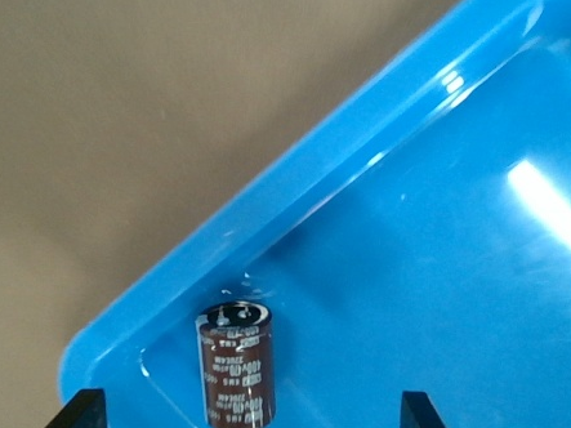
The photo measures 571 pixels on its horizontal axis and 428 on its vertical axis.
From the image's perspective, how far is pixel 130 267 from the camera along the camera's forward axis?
21.5 cm

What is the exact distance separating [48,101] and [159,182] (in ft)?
0.184

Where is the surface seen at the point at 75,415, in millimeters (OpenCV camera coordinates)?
(-56, 53, 130)

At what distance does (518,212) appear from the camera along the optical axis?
0.588 feet

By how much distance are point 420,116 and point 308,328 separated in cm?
9.4

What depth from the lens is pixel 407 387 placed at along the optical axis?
203 mm

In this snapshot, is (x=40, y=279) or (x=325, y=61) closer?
(x=325, y=61)

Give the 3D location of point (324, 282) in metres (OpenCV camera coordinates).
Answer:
(0.015, 0.027, 0.197)

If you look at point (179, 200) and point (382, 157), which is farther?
point (179, 200)

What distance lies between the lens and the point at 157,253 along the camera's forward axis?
0.211 meters

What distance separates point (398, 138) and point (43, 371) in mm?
196

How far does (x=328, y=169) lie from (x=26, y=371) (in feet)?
0.604

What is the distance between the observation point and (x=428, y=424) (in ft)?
0.415

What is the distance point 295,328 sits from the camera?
204 millimetres

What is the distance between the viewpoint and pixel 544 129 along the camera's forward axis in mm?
172

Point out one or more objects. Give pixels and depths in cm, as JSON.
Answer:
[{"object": "tray", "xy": [487, 302], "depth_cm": 18.9}, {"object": "brown electrolytic capacitor", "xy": [236, 366], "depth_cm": 17.7}]

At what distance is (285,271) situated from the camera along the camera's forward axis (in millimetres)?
199
